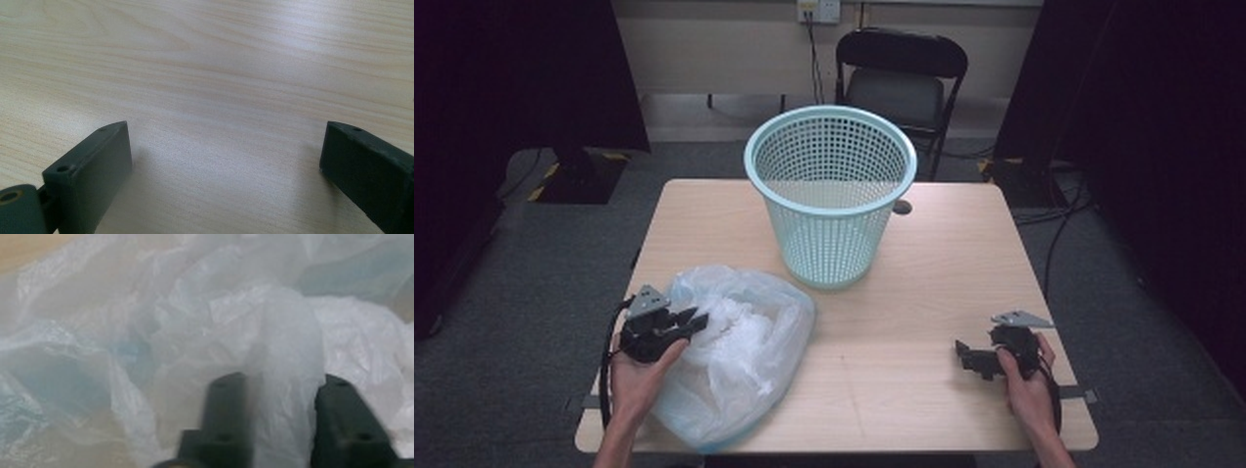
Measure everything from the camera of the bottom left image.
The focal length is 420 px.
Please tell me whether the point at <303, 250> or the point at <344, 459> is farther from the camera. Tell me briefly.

The point at <303, 250> is deeper.

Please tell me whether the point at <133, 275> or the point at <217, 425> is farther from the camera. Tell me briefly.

The point at <133, 275> is deeper.

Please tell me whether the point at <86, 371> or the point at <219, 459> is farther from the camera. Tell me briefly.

The point at <86, 371> is deeper.

